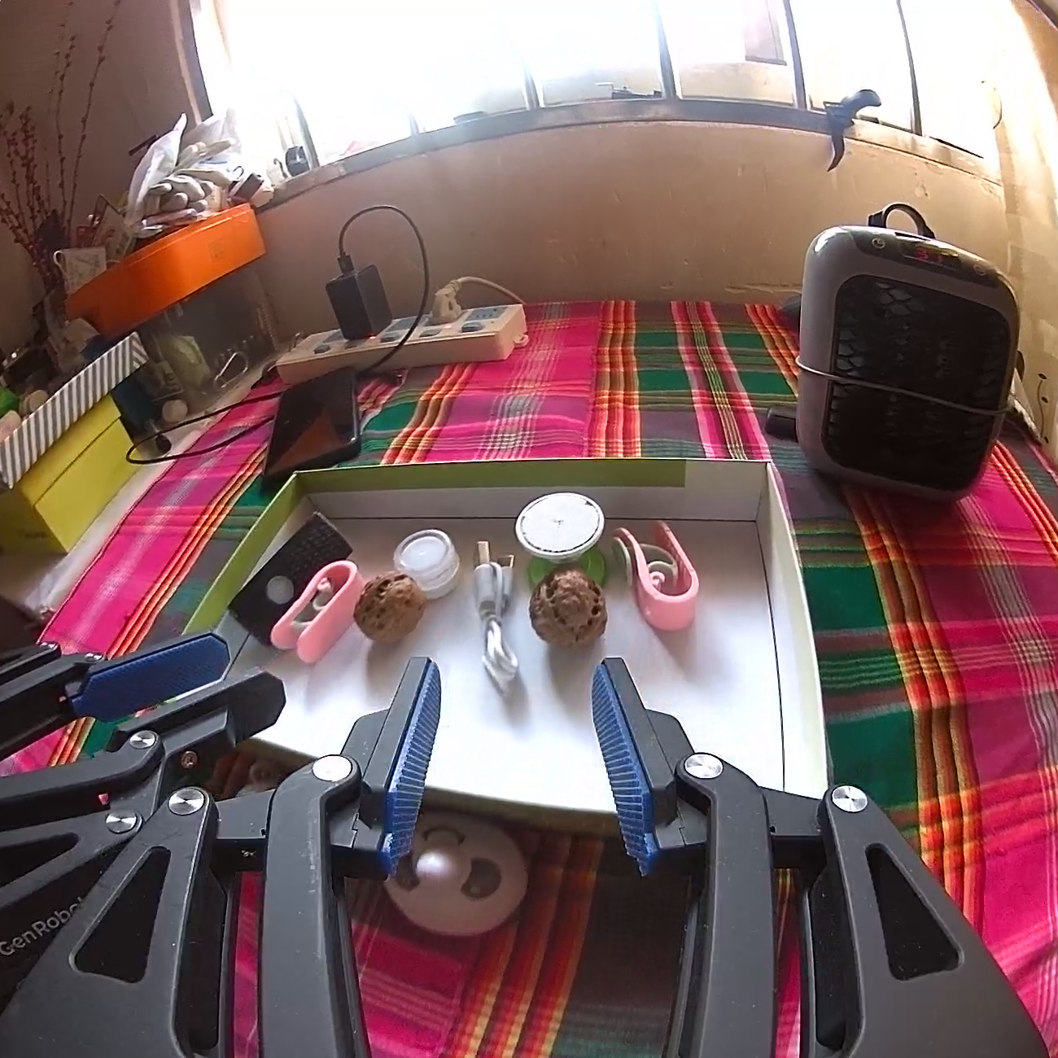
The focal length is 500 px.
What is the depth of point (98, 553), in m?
0.323
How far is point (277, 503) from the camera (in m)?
0.242
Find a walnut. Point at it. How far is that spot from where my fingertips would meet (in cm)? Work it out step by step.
Where the fingertips would meet: pixel (515, 684), depth ~ 12.9 cm
Walnut: pixel (389, 606), depth ~ 19.1 cm
Forward = object depth - fingertip depth = 19.1 - 12.9 = 6.2 cm
Right of the fingertips ~ -4.9 cm
Down from the fingertips ~ -1.3 cm
Straight-line distance = sqrt(forward**2 + right**2 + down**2) = sqrt(6.2**2 + (-4.9)**2 + (-1.3)**2) = 8.0 cm
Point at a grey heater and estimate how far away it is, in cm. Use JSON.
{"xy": [905, 357], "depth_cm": 16.0}
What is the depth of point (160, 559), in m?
0.291
